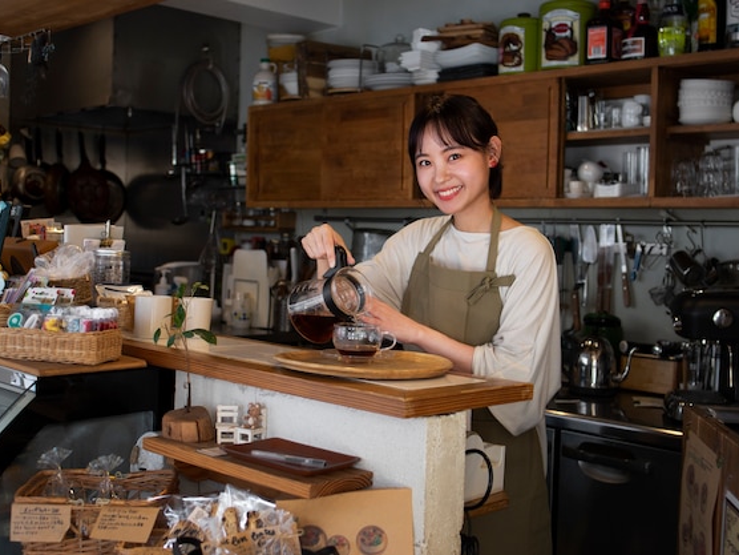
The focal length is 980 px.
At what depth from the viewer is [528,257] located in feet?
7.86

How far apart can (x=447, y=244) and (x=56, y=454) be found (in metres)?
1.14

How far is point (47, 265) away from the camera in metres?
2.49

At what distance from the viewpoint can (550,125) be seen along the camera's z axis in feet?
13.5

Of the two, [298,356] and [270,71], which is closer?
[298,356]

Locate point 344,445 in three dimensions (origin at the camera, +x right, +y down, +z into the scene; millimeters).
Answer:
(-47, 319, 1864)

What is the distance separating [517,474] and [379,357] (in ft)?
1.78

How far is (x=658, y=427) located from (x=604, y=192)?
1118 millimetres

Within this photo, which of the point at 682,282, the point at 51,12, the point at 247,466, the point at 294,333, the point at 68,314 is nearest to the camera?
the point at 247,466

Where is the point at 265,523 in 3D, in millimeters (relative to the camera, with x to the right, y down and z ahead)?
(-174, 410, 1632)

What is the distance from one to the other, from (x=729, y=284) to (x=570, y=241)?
819 millimetres

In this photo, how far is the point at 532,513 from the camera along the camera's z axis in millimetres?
2352

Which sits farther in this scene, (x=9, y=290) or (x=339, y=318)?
(x=9, y=290)

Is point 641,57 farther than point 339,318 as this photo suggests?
Yes

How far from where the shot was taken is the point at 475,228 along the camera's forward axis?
2534mm

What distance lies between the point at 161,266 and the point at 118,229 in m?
2.89

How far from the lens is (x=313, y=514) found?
1.69m

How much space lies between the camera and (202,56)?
5958mm

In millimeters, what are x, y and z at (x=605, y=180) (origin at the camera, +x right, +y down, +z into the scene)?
(993, -408, 4095)

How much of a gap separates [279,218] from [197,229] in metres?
0.86

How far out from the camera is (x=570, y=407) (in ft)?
11.8

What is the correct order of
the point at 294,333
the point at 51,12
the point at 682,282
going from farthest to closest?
1. the point at 294,333
2. the point at 682,282
3. the point at 51,12

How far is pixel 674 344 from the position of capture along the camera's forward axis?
386cm
